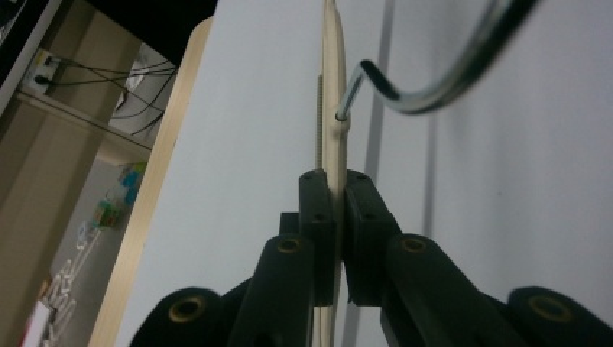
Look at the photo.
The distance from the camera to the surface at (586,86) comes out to 0.189 meters.
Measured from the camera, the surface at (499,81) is 0.218 meters away.
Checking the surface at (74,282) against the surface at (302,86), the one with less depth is the surface at (302,86).
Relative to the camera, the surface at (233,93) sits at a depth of 0.391 meters.
